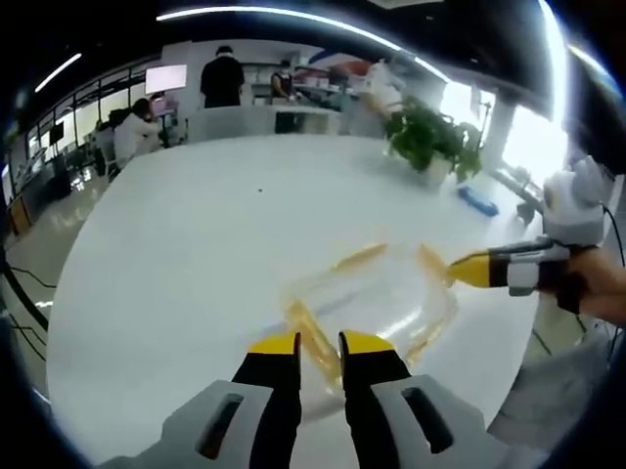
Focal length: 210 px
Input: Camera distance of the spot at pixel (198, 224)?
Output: Looks like 32.3 cm.
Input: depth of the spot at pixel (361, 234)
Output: 35.9 cm or so.
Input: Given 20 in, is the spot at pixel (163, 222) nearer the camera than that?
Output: Yes.
